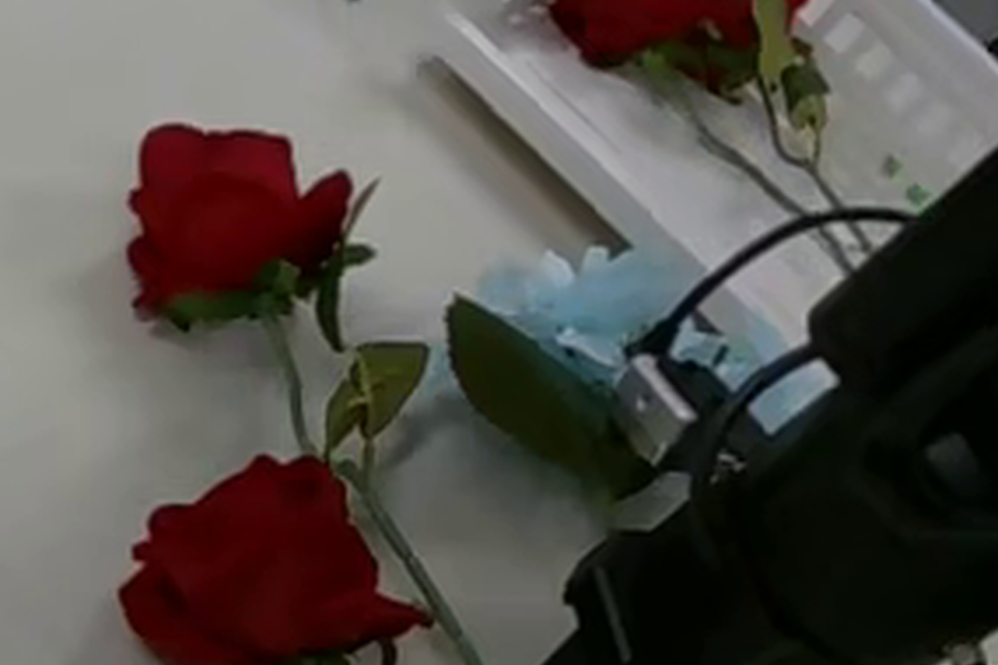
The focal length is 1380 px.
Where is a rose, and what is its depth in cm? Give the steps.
Pixel: (257, 565)
Edges: (145, 640), (358, 534)
Span in the image = √((358 - 145)² + (640 - 534)²) = 238 px
Real span ≈ 7.5 cm
Depth = focal length · real span / span in the image = 1380 · 7.5 / 238 = 43.5 cm
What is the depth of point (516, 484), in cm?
57.9
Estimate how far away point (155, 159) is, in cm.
51.5
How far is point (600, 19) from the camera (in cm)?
75.9
